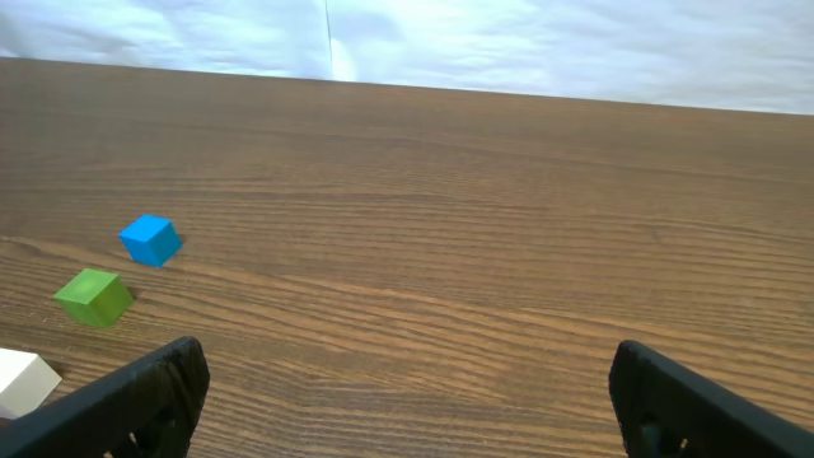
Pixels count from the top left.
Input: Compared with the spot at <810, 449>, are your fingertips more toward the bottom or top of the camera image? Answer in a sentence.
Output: The fingertips are nearer the top of the camera image than the spot at <810, 449>.
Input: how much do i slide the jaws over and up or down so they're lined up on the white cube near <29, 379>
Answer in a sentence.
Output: You point straight at the white cube near <29, 379> after moving 8.1 inches left and 4.0 inches down.
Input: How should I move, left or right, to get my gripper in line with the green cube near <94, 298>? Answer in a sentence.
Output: Relative to my fingers, the green cube near <94, 298> is on my left.
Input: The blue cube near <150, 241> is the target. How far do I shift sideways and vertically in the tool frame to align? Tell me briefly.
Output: It's 7.5 inches left and 2.9 inches down.
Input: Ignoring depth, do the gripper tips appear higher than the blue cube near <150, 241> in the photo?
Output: No.
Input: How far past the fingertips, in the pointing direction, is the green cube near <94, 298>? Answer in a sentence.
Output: Looking down the gripper's axis, the fingertips are behind the green cube near <94, 298> by 5.2 inches.
